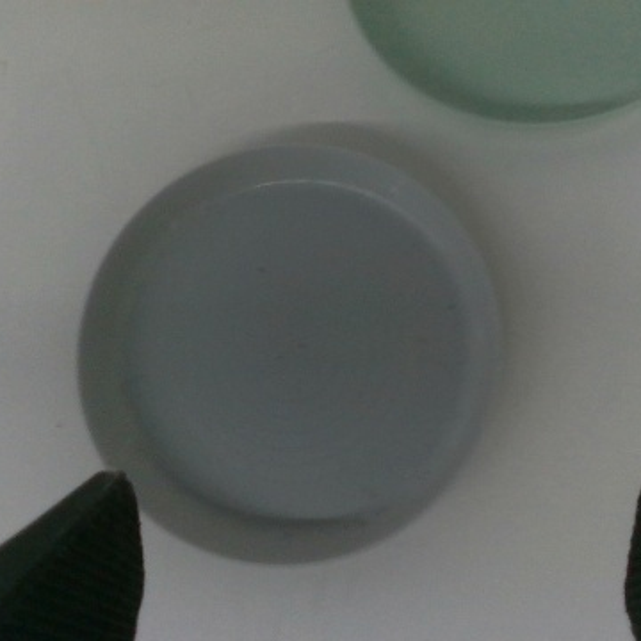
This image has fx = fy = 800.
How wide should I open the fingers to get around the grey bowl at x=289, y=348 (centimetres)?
Close to 18.8cm.
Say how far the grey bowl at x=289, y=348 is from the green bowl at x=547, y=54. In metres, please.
~0.181m
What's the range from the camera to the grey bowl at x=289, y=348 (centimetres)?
Roughly 35.9cm.
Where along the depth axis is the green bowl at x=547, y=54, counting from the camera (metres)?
Roughly 0.375m from the viewpoint.
